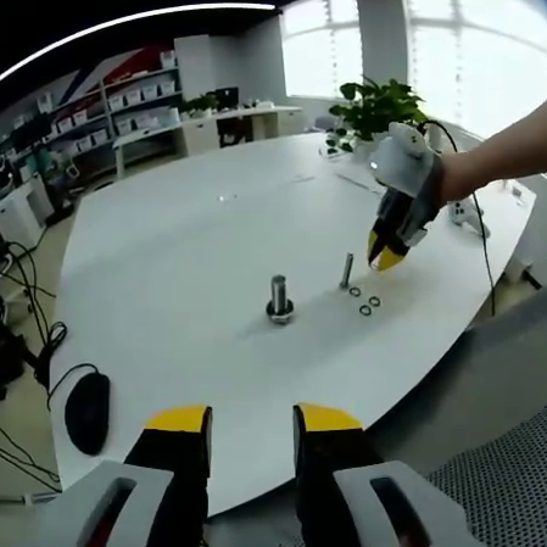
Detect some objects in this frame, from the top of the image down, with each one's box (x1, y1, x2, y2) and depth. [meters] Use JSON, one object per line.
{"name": "green potted plant", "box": [326, 77, 428, 154], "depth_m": 0.708}
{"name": "white storage box", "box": [160, 80, 175, 96], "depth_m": 3.342}
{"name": "white storage box", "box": [143, 84, 158, 100], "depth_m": 3.277}
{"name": "white storage box", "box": [125, 89, 141, 106], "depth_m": 3.221}
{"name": "white desk", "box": [112, 106, 305, 179], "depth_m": 2.411}
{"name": "white storage box", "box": [135, 113, 160, 129], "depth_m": 3.601}
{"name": "white storage box", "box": [116, 119, 133, 135], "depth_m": 3.511}
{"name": "white cabinet", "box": [182, 119, 219, 156], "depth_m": 2.421}
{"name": "white storage box", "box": [91, 129, 108, 146], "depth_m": 3.414}
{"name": "white desk", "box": [51, 134, 535, 515], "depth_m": 0.412}
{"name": "white storage box", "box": [76, 135, 93, 154], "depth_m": 3.342}
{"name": "black computer mouse", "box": [65, 373, 110, 456], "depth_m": 0.250}

